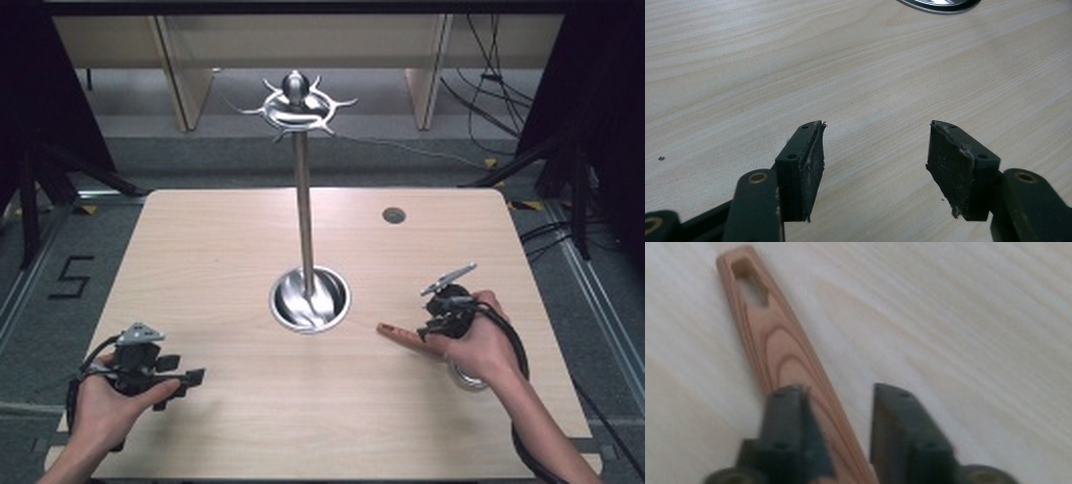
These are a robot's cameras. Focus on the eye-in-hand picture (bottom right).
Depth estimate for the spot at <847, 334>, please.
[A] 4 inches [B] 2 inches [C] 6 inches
[C]

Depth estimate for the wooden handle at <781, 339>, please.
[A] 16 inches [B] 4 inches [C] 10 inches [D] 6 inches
[D]

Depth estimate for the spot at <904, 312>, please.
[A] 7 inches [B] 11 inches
[A]

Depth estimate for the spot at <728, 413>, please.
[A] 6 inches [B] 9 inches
[A]

